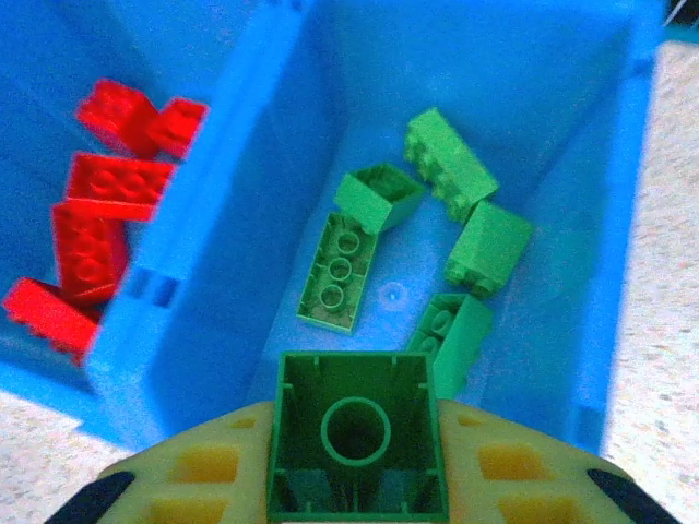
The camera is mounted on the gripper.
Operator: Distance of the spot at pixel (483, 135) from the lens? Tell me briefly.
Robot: 25cm.
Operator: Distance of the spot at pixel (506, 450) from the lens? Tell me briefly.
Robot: 7cm.
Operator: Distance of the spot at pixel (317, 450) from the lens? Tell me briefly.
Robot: 10cm.
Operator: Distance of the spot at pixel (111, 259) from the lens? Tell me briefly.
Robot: 25cm.
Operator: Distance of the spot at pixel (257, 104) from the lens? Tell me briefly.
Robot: 17cm.
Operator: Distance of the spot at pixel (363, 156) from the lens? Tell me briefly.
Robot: 28cm.
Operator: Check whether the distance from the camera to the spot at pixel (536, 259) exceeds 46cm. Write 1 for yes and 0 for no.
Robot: 0
